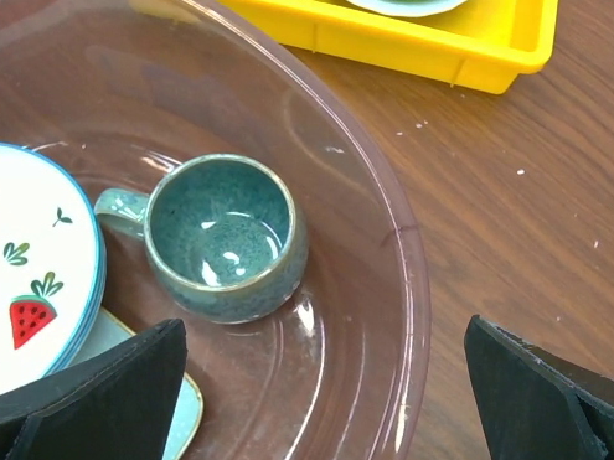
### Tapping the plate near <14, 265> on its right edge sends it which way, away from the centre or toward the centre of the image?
away from the centre

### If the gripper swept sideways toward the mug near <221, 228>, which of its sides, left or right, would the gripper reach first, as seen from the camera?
right

